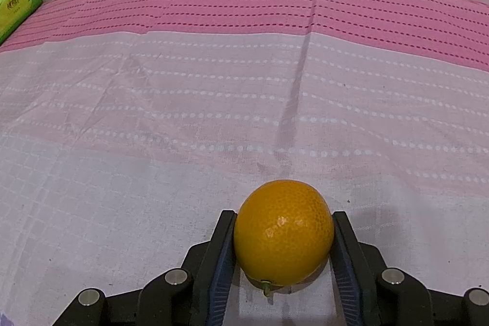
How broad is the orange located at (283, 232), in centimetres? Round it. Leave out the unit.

4

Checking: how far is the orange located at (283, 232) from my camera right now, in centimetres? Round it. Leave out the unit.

9

